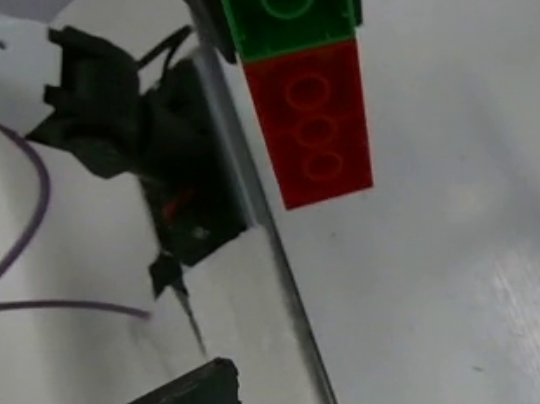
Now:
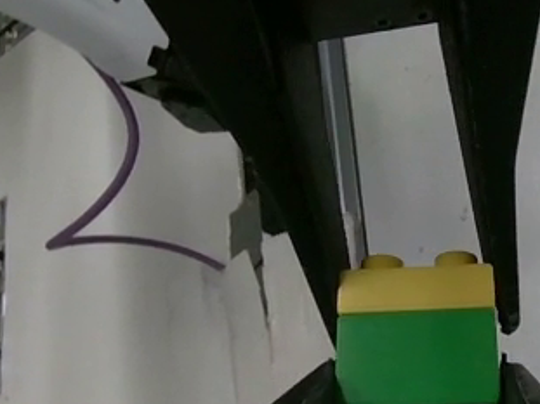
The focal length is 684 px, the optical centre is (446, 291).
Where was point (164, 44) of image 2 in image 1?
[55, 81]
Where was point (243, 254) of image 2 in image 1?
[167, 290]
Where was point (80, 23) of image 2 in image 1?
out of view
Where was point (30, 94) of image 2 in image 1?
out of view
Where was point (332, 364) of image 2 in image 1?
on the gripper
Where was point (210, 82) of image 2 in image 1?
moved
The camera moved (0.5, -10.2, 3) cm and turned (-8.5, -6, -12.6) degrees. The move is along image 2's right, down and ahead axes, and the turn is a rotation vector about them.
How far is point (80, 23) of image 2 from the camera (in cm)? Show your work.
In image 1: out of view, so can't triangulate
Estimated depth: about 39.9 cm
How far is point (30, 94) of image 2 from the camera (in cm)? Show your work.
In image 1: out of view, so can't triangulate
Estimated depth: about 83.2 cm
